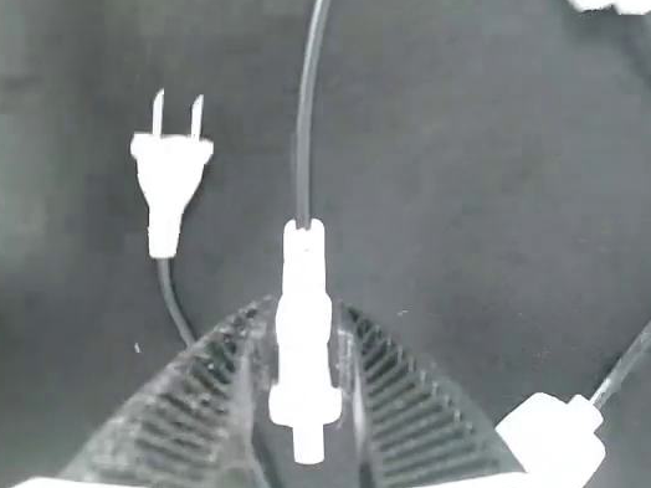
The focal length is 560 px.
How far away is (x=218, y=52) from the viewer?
0.190 m

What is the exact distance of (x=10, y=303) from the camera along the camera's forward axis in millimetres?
202

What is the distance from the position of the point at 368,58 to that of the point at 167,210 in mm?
85

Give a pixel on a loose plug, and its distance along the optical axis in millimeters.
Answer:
(169,175), 188 millimeters

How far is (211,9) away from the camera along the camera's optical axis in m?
0.188

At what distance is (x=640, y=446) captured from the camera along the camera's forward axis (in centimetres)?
21.5

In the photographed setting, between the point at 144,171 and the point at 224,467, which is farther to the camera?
the point at 144,171

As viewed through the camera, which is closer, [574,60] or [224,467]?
[224,467]

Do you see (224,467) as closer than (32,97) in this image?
Yes

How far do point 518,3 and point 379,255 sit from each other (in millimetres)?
98

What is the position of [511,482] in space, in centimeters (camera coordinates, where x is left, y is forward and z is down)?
(-2.6, 7.9, 3.3)

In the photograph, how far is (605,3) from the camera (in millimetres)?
179

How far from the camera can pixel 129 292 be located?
20.2 cm

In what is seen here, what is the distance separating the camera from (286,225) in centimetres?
20.0

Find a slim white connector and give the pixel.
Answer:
(303, 266)

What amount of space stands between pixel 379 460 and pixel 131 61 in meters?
0.158

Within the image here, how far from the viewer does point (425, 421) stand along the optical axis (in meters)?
0.093

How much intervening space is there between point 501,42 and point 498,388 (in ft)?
0.407

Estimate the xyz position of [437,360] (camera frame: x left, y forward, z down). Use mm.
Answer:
(-42, 209, 43)
